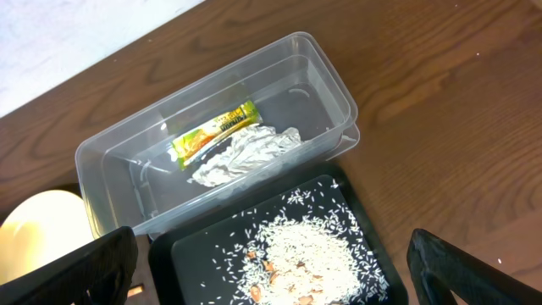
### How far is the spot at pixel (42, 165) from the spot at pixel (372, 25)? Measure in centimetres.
58.4 cm

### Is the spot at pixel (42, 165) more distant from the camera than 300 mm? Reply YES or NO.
YES

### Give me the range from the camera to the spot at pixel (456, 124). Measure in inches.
14.1 in

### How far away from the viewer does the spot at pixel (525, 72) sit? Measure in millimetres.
361 mm

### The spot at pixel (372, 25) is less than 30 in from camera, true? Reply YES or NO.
YES

